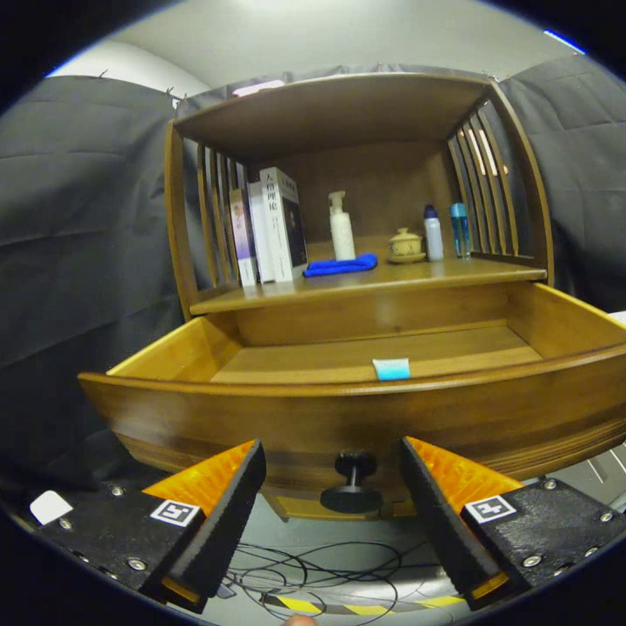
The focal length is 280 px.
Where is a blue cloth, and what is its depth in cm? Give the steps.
Location: (365, 262)
Edge pixels: (305, 269), (376, 261)
Apparent size = √((376 − 305)² + (269 − 261)²) = 71 px
Physical size ≈ 14.3 cm
Depth = focal length × physical size ÷ apparent size = 280 × 14.3 ÷ 71 = 56.4 cm
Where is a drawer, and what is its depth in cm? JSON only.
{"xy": [523, 394], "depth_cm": 12.0}
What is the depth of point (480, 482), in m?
0.084
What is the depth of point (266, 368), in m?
0.428
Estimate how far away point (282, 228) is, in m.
0.518
